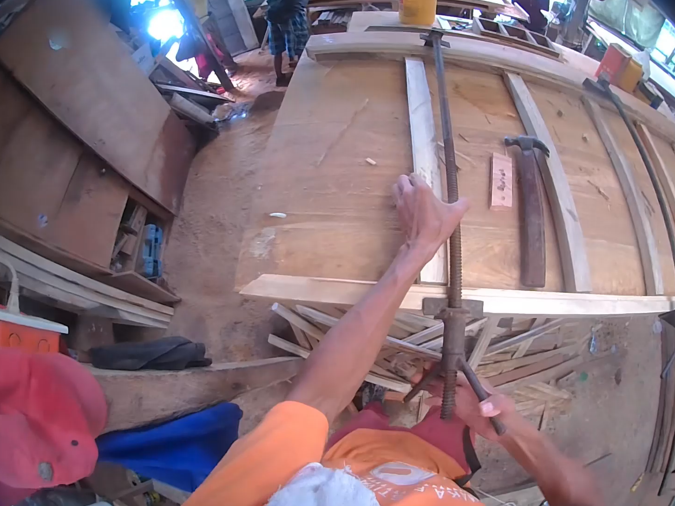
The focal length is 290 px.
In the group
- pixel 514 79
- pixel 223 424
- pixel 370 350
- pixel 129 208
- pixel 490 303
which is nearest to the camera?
pixel 370 350

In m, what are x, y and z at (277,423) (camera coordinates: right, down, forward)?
(-0.059, 0.161, 0.232)

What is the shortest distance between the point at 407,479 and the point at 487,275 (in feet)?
1.150

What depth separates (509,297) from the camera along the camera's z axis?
391mm

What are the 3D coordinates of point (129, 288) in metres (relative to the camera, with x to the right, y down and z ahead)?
(-1.212, 0.190, 1.332)

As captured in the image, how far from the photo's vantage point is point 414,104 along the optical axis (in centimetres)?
57.2

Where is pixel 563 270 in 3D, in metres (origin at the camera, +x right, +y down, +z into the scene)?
(0.422, 0.029, 0.412)

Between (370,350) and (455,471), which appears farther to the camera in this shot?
(455,471)

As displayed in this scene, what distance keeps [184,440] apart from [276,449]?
29.7 centimetres

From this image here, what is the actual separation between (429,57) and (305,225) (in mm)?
580

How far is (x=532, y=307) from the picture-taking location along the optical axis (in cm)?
37.4

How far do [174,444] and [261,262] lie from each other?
37.5 cm

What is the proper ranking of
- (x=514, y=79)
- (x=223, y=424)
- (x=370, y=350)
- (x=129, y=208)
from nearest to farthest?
(x=370, y=350) → (x=223, y=424) → (x=514, y=79) → (x=129, y=208)

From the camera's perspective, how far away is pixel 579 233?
1.313 feet

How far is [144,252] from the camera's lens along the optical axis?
1619 millimetres

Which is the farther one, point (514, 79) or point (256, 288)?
point (514, 79)

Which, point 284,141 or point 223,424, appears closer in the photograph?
point 223,424

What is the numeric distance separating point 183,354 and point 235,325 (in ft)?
4.025

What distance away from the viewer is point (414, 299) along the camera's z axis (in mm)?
406

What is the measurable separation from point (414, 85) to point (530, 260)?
479 mm

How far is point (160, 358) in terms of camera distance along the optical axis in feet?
1.306

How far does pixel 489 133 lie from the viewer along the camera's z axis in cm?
54.7

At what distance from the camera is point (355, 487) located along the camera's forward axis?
6.60 inches
